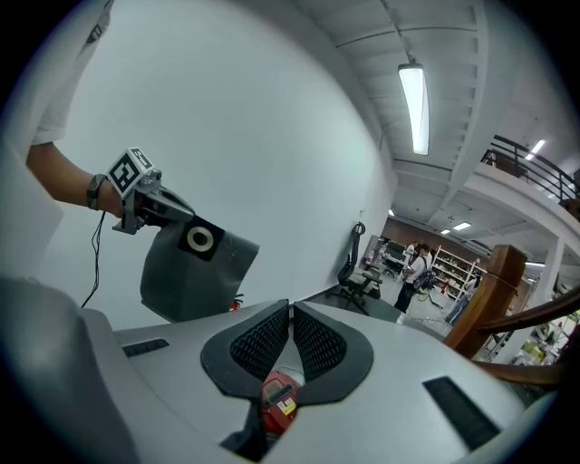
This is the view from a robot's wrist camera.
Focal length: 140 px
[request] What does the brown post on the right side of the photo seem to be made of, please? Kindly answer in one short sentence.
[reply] It seems to be made of wood.
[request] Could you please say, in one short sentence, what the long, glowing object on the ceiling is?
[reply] It is a ceiling light.
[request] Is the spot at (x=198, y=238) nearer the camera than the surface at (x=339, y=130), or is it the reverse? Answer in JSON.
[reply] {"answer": "spot at (x=198, y=238)"}
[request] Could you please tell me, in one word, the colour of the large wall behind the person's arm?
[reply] White
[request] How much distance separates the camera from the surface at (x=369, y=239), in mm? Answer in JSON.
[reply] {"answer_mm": 2398}
